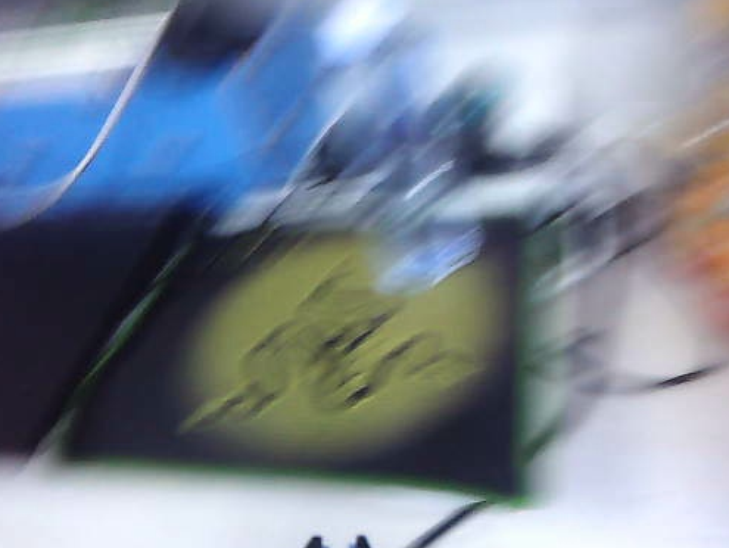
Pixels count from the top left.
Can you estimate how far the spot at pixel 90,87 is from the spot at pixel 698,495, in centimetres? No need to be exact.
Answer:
Approximately 53 cm
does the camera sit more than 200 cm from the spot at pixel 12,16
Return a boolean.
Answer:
False
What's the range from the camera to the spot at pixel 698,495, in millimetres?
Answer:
Approximately 364 mm
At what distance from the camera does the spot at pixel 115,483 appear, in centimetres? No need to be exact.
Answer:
Approximately 45 cm
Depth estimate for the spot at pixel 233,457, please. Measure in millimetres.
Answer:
Approximately 371 mm
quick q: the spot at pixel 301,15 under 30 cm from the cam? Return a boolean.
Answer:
False
